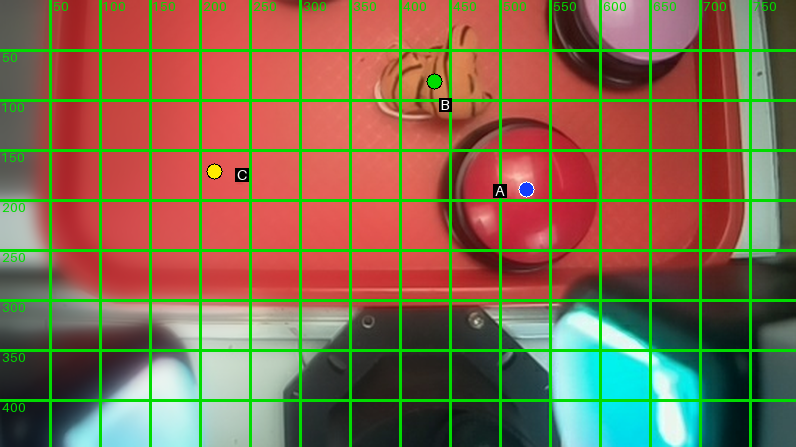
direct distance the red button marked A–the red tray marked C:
17 cm
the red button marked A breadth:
7 cm
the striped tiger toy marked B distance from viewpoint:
25 cm
